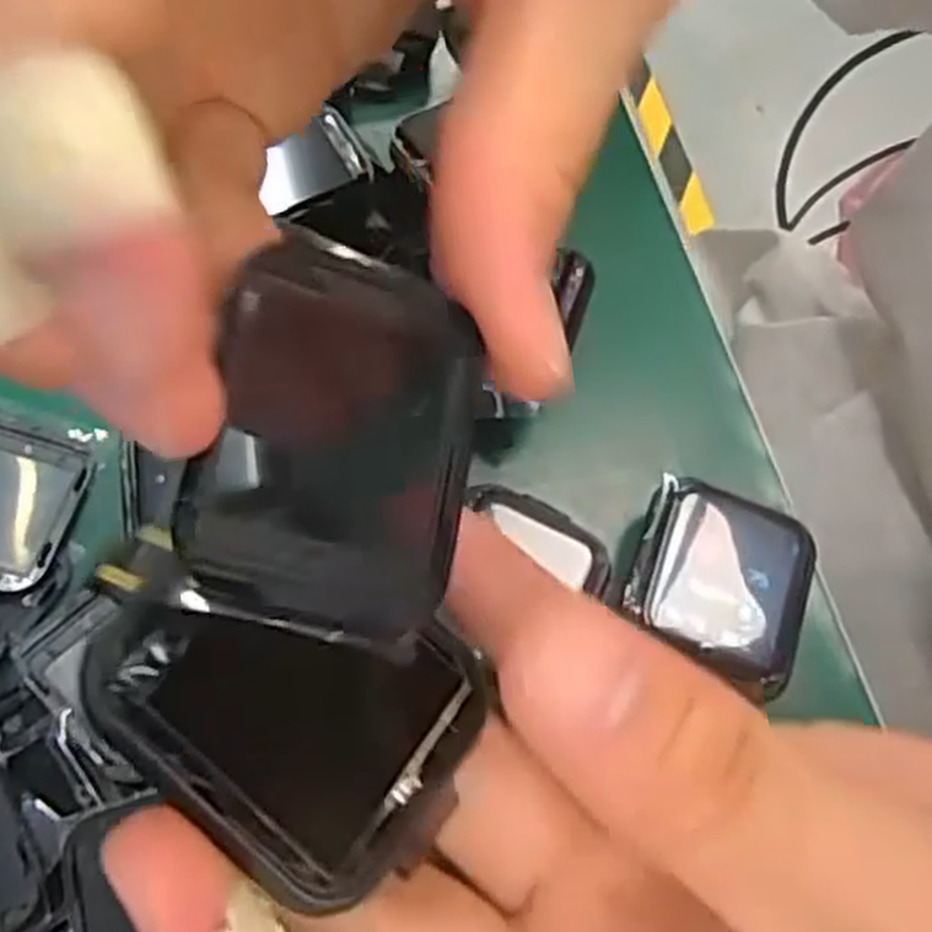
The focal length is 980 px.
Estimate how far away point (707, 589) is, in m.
0.21
